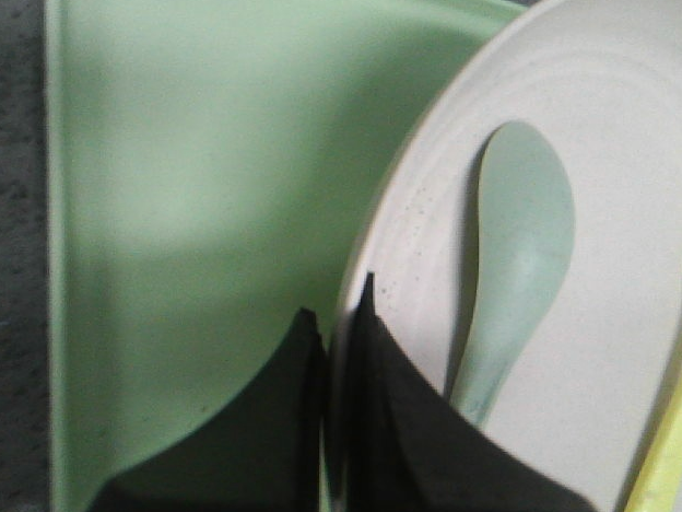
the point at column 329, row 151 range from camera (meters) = 0.201
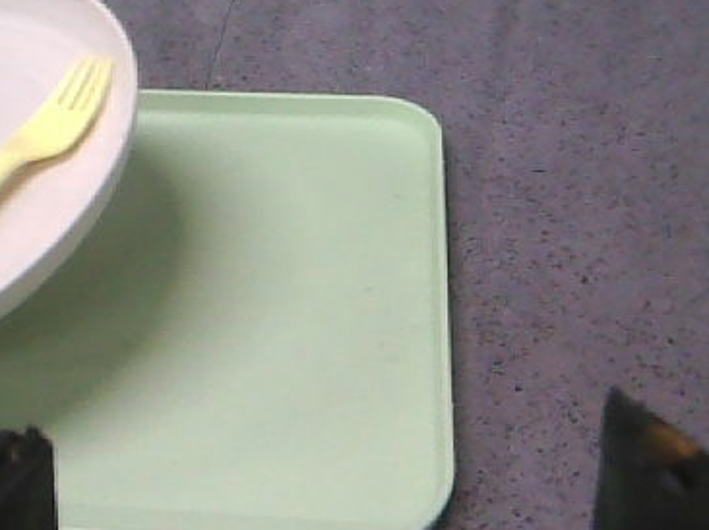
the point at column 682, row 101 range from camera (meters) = 0.517
